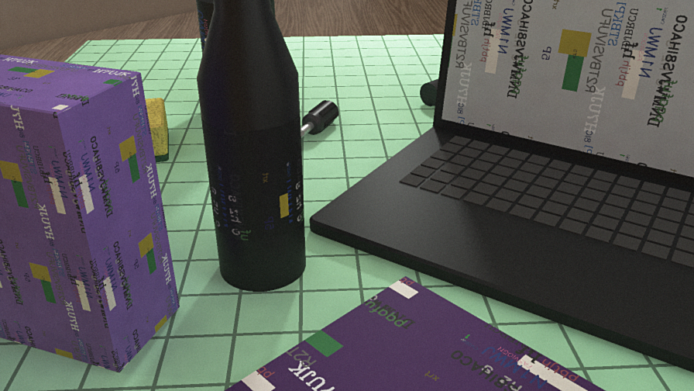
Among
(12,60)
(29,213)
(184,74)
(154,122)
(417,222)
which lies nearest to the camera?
(29,213)

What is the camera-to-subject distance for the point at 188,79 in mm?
789

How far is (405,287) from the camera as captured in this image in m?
0.393

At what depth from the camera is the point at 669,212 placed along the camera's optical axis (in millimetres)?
478

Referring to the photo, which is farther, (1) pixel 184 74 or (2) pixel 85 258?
(1) pixel 184 74

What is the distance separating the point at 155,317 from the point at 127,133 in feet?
0.386

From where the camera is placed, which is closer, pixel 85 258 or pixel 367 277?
pixel 85 258

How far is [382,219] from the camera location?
0.472 meters

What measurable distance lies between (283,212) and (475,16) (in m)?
0.293

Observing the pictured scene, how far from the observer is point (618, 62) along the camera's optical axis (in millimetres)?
518

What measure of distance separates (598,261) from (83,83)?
336 mm

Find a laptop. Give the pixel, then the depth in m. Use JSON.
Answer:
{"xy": [551, 169], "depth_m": 0.542}

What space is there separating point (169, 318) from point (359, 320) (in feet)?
0.397

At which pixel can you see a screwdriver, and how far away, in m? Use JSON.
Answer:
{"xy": [319, 118], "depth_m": 0.626}

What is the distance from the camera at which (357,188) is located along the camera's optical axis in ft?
1.687

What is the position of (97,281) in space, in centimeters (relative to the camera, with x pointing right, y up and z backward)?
(-12.7, -4.4, -32.0)

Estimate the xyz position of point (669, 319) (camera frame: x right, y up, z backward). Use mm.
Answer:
(192, -73, -373)

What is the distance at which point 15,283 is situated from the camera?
13.61 inches

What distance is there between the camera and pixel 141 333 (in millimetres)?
365
